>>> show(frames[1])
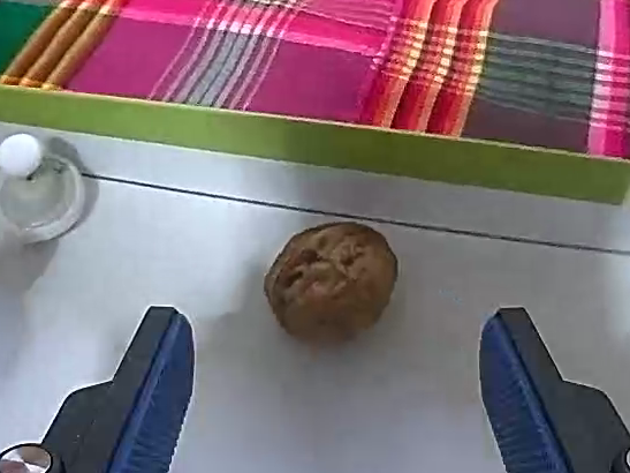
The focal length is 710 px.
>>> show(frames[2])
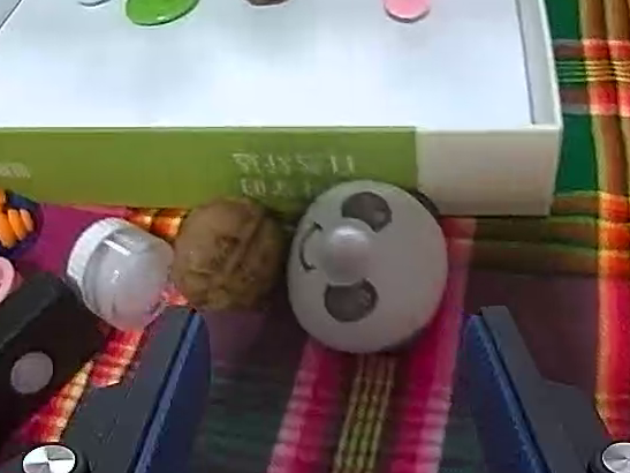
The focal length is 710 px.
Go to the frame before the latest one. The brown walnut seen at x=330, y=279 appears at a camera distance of 149 mm.
